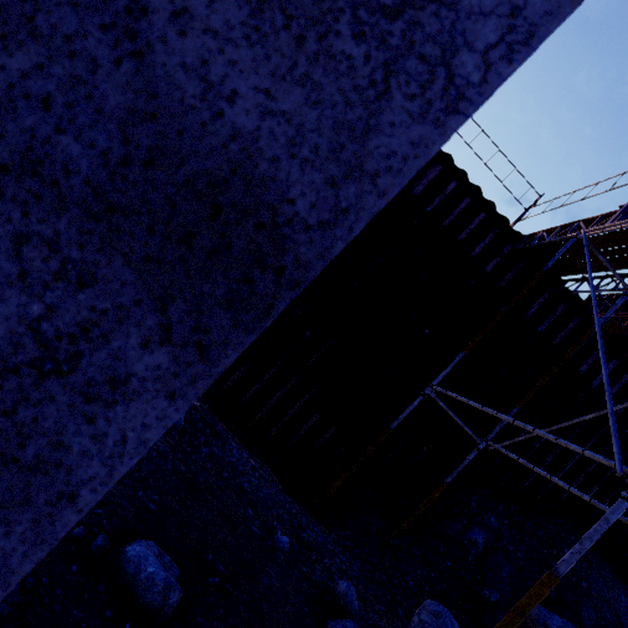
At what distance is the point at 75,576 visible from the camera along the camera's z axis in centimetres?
221

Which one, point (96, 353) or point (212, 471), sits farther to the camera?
point (212, 471)

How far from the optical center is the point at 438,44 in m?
0.45

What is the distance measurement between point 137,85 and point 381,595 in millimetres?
7242

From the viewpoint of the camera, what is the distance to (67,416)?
1.30 ft

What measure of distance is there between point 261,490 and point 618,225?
8444 mm

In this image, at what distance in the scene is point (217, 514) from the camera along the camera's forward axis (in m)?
8.11

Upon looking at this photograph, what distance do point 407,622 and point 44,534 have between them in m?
7.00

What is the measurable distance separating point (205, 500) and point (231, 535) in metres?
0.94

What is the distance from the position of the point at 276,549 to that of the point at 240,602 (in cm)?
133

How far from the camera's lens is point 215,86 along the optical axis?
42cm

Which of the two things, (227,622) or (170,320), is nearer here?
(170,320)

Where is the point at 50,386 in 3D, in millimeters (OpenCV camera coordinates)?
(-276, 76, 394)

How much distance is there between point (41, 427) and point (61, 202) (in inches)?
9.2

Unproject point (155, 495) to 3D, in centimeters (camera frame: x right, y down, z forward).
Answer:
(-150, 172, 355)

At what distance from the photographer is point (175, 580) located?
2617mm

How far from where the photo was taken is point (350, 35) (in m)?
0.44

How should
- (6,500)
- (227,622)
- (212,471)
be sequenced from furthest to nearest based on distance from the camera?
(212,471)
(227,622)
(6,500)

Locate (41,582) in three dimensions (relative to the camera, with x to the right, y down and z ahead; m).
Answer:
(-1.51, 1.49, 2.02)

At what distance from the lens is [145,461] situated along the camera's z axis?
25.4 feet

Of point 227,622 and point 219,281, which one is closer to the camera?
point 219,281

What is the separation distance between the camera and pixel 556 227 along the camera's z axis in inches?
345

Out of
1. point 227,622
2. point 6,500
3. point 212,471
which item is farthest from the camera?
point 212,471
